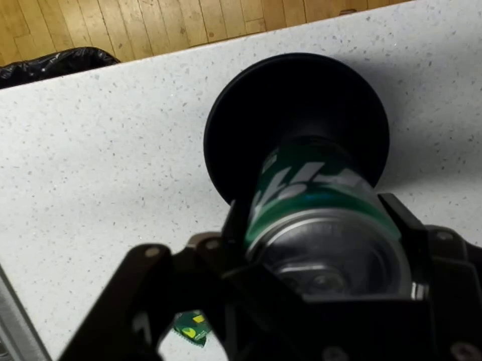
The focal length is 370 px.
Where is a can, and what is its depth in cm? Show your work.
Location: (322, 234)
Edge pixels: (249, 218), (388, 216)
Size in pixels = √((388 − 249)² + (218 − 216)²) = 139 px
Real size ≈ 5.1 cm
Depth = focal length × real size / size in pixels = 370 × 5.1 / 139 = 13.6 cm
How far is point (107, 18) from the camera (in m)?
1.099
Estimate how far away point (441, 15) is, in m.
0.265
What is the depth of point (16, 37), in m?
1.140
